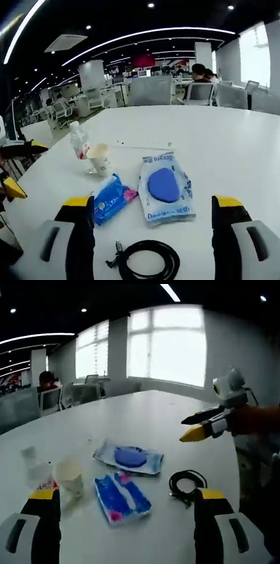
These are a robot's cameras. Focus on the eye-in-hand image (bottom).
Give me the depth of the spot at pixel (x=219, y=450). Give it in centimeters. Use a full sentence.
In this image, the depth of the spot at pixel (x=219, y=450) is roughly 44.8 centimeters.
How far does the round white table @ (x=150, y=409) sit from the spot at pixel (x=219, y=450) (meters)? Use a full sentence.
The segment joining the spot at pixel (x=219, y=450) and the round white table @ (x=150, y=409) has a length of 0.550 meters.
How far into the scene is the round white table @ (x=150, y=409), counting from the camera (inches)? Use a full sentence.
Seen from the camera, the round white table @ (x=150, y=409) lies at a depth of 34.4 inches.
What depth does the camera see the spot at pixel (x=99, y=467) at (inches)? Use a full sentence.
The distance between the lens and the spot at pixel (x=99, y=467) is 14.0 inches.
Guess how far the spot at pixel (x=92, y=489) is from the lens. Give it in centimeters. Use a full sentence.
The range from the camera to the spot at pixel (x=92, y=489) is 27.8 centimeters.
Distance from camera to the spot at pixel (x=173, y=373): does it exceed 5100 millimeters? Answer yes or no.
No.
